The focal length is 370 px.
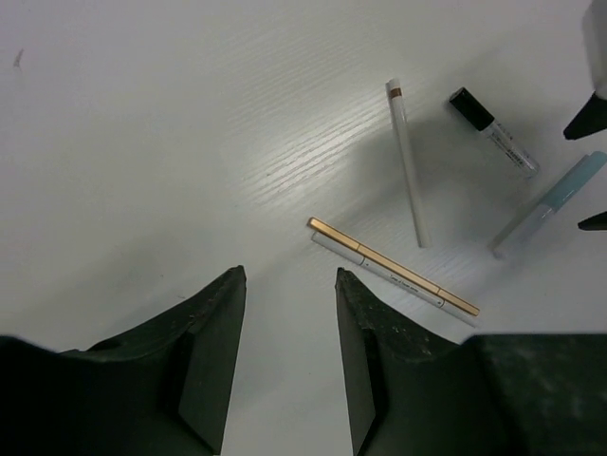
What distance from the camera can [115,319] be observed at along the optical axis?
244mm

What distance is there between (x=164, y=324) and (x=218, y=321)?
2.2 cm

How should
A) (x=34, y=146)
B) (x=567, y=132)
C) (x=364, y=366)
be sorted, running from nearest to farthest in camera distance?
1. (x=364, y=366)
2. (x=34, y=146)
3. (x=567, y=132)

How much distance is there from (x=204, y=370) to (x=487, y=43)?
315 mm

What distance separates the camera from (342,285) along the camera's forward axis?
0.421ft

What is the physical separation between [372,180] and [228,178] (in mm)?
104

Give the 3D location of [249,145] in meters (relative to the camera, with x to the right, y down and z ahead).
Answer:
(-0.039, -0.057, 0.257)

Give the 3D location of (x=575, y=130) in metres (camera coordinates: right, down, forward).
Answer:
(0.191, -0.070, 0.262)

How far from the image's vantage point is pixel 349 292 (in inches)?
4.49

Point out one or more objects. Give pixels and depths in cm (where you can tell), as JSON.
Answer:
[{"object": "long tan stick", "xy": [393, 265], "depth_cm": 27.7}, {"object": "brown band", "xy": [395, 93]}, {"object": "black-capped clear tube", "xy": [493, 132]}, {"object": "pale blue stick", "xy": [550, 204], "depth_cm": 30.4}]

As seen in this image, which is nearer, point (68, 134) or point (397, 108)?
point (68, 134)

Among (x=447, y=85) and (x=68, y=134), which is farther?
(x=447, y=85)

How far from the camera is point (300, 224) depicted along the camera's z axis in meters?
0.265

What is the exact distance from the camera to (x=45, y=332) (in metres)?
0.236

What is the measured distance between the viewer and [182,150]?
0.249 meters

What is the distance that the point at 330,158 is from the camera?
0.268 m

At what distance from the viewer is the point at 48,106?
0.233 metres

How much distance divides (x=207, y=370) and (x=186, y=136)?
0.619 feet
